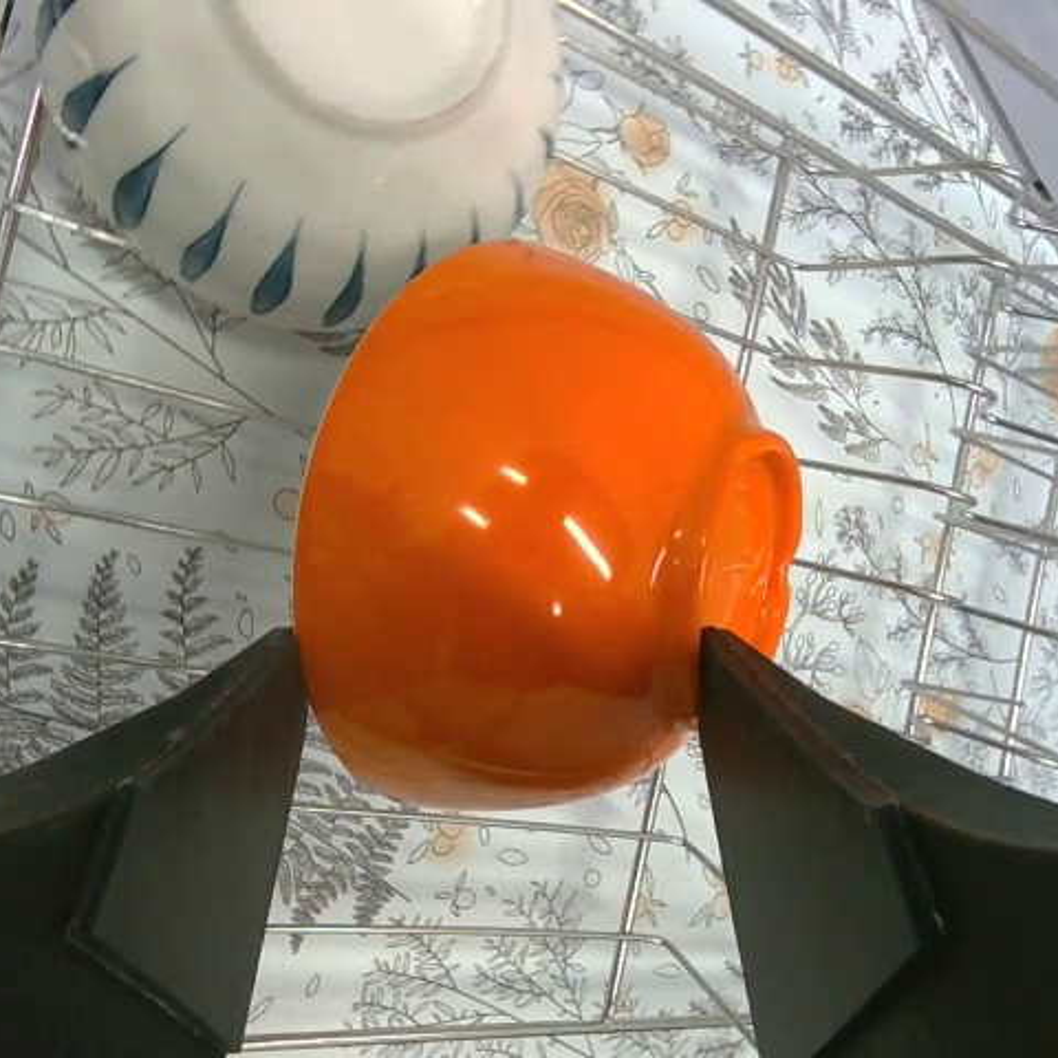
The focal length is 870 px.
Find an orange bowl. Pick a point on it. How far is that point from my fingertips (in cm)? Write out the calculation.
Where the fingertips would meet: pixel (504, 650), depth ≈ 14.9 cm
Orange bowl: pixel (552, 490), depth ≈ 13.2 cm
Forward = object depth − fingertip depth = 13.2 − 14.9 = -1.7 cm
Right of the fingertips ≈ 0.7 cm
Down from the fingertips ≈ -2.6 cm
Straight-line distance = √(forward² + right² + down²) = √((-1.7)² + 0.7² + (-2.6)²) = 3.2 cm
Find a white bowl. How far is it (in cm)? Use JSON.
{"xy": [287, 153], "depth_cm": 15.3}
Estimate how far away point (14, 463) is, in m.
0.201
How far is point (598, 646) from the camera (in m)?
0.133
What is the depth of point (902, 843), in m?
0.070
